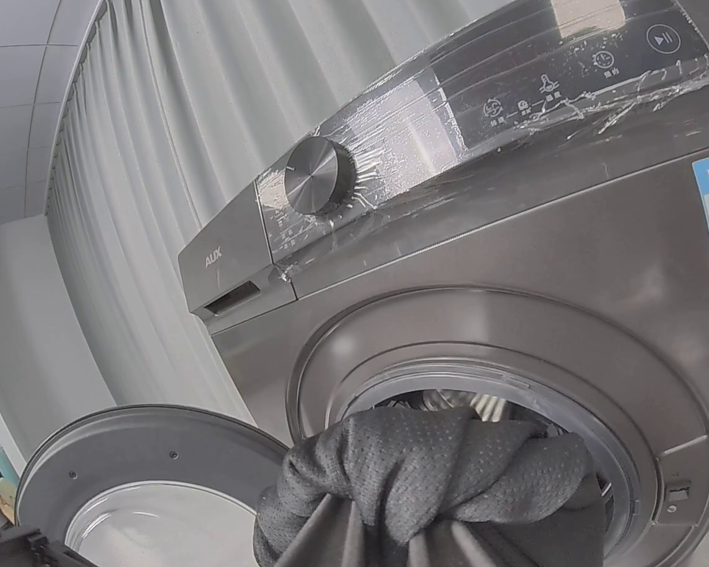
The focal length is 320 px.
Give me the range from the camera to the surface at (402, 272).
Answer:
23.4 cm.
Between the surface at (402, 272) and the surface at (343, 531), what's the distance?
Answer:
19.2 cm.
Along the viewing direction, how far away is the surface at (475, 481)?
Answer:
5.4 cm.
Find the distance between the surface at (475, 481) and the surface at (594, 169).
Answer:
17.6 cm.
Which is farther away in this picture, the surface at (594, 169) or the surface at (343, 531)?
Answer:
The surface at (594, 169).
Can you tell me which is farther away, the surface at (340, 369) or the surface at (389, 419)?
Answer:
The surface at (340, 369).
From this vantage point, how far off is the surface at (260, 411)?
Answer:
43.0 cm.
